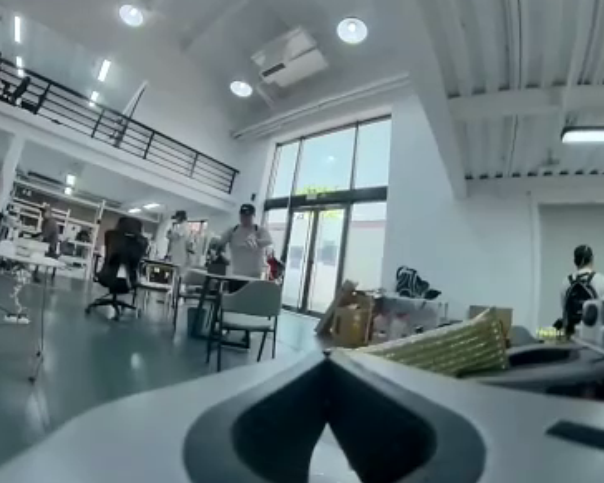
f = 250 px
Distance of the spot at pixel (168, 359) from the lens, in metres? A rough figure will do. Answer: Its depth is about 1.82 m.
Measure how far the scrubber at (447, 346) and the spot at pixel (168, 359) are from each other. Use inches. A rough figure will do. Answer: I'd say 88 in.
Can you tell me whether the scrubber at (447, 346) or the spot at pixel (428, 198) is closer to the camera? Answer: The closer one is the scrubber at (447, 346).
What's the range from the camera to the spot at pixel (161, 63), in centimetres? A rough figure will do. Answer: Somewhere near 472 cm.
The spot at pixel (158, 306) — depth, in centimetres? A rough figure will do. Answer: Roughly 360 cm from the viewpoint.
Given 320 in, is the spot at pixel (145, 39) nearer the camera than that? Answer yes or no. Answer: yes
